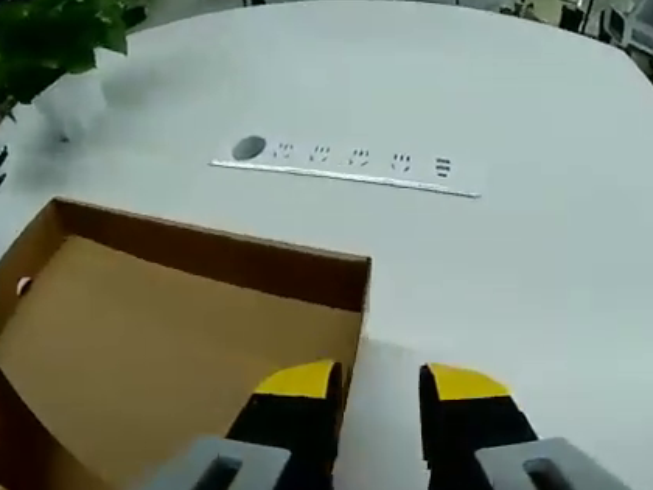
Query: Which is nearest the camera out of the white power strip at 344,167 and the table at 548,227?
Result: table
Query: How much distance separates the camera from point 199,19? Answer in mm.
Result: 729
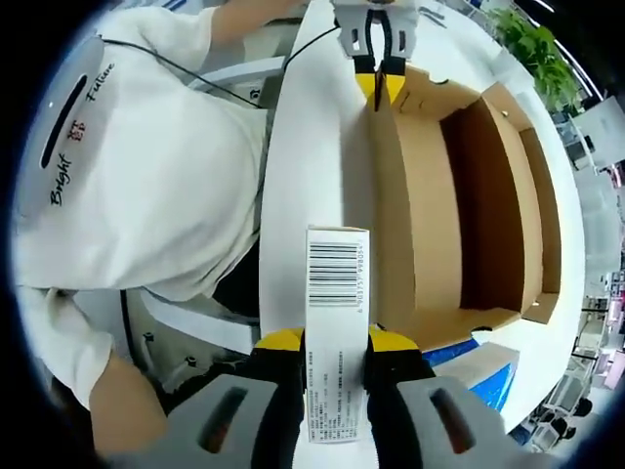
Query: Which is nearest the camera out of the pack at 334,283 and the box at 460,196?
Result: pack
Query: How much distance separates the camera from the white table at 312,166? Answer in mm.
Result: 227
